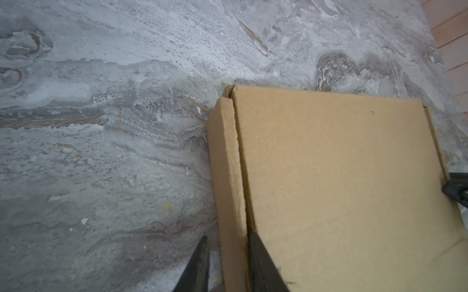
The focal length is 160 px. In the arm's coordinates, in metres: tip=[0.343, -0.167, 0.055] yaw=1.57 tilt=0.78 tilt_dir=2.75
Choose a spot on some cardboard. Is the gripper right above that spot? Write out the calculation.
Cardboard: pixel (329, 163)
Going straight down, the gripper lands at: (208, 230)
Offset right in the picture ≈ 0.083 m
Offset up in the picture ≈ 0.048 m
Picture right, in the arm's axes = (cos(yaw), sin(yaw)) = (cos(1.57), sin(1.57)) = (0.001, 1.000)
Picture up, in the arm's axes = (-sin(yaw), cos(yaw)) = (-1.000, 0.001)
Move = offset right * picture right + offset up * picture up = 0.083 * (0.001, 1.000) + 0.048 * (-1.000, 0.001) = (-0.048, 0.083) m
Target = tip + move = (0.343, -0.167) + (-0.048, 0.083) = (0.295, -0.084) m
Distance to move = sqrt((-0.048)^2 + 0.083^2) = 0.096 m
Lined up (within 0.02 m)? 0.096 >= 0.02, so no
